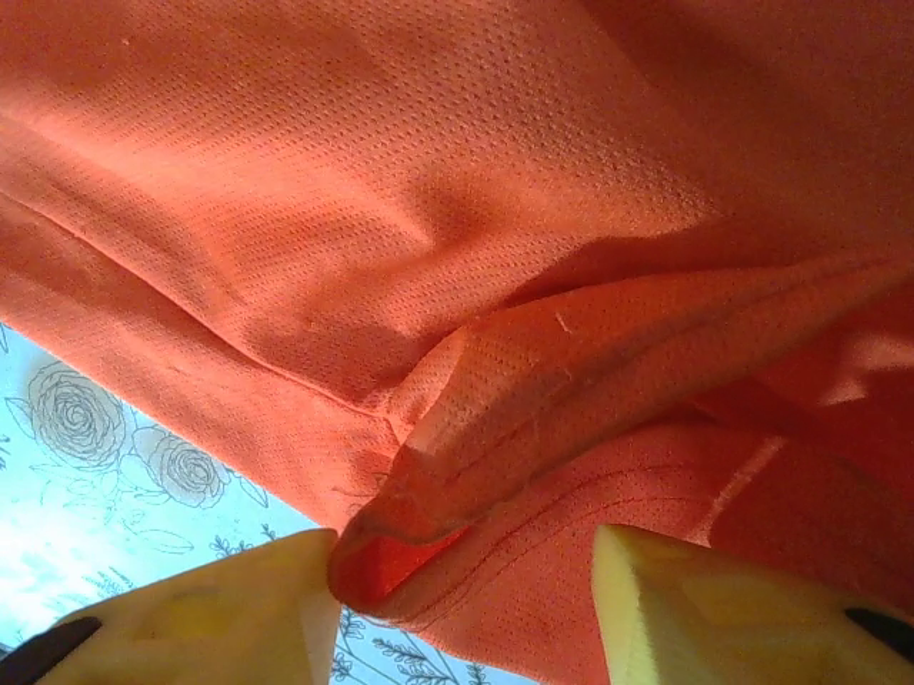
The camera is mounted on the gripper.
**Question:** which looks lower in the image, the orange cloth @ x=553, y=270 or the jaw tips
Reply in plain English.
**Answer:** In the image, the jaw tips appear lower than the orange cloth @ x=553, y=270.

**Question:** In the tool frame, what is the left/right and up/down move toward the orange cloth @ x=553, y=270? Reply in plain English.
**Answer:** You'd move 1.6 cm right and 4.0 cm up.

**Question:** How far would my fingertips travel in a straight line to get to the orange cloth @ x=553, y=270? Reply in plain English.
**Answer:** It's 5.2 cm.

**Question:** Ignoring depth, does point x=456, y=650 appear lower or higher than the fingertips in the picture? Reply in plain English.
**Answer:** Point x=456, y=650 is lower in the picture.

